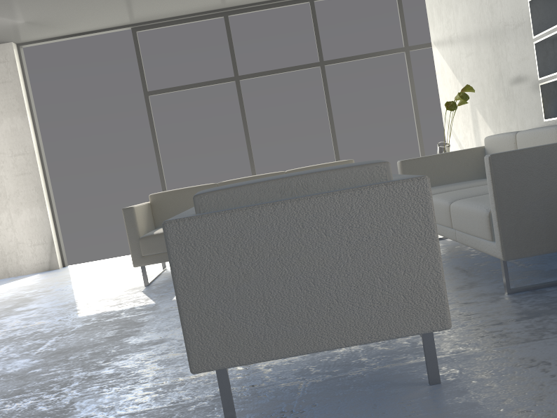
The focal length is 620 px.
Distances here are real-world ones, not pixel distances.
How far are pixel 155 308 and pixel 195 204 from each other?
201 cm

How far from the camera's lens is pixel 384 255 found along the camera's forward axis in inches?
67.5

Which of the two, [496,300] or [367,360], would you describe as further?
[496,300]

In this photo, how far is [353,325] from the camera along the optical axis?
5.66 feet

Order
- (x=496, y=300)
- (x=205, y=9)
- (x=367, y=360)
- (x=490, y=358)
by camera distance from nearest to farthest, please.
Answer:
(x=490, y=358) → (x=367, y=360) → (x=496, y=300) → (x=205, y=9)

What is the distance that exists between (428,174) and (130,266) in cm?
310

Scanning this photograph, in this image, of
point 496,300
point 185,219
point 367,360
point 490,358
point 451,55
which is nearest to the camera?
point 185,219

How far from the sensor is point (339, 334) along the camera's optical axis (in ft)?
5.67

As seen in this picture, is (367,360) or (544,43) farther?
(544,43)

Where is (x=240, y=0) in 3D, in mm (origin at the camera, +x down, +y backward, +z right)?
(-2209, -6658, -404)

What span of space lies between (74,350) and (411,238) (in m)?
1.91

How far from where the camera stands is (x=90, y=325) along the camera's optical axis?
11.4 ft

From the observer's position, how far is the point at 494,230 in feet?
8.44

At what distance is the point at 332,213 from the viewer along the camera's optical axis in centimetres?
171

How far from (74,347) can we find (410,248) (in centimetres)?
196

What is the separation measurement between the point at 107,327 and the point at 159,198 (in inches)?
74.6

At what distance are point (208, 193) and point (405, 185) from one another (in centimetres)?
55

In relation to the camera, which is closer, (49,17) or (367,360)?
(367,360)

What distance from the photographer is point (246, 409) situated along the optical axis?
1.82 m

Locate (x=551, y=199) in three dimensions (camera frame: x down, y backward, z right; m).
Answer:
(-0.04, -2.50, 1.11)

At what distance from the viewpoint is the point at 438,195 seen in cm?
355

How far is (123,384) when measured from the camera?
228 cm

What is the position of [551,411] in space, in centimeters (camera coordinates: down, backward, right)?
(48, -147, 65)
